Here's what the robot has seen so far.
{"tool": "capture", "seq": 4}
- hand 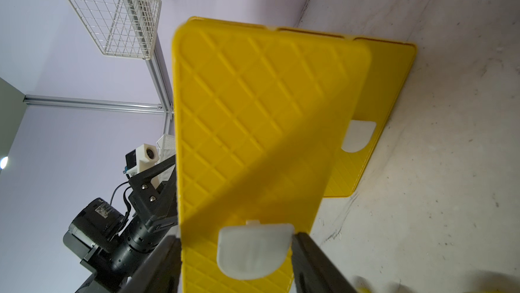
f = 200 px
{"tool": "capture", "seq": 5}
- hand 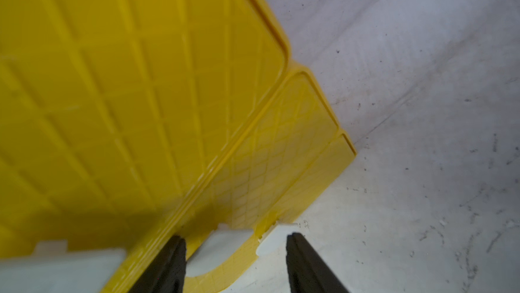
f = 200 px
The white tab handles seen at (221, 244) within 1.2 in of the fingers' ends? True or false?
true
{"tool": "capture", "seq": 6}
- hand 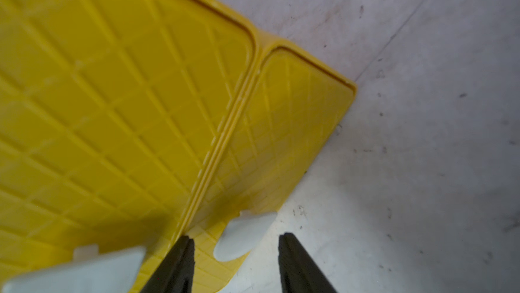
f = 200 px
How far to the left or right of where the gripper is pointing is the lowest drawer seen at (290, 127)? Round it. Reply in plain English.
Looks like 1 in to the right.
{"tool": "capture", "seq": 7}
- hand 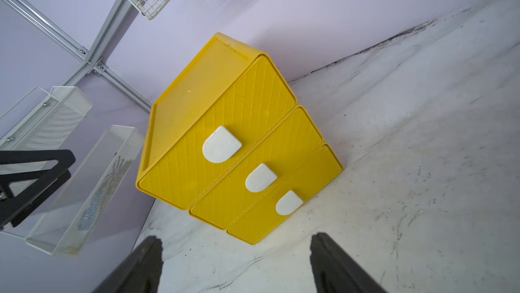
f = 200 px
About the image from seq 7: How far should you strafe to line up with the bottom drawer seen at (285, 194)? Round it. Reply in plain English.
My estimate is 3 in to the right.
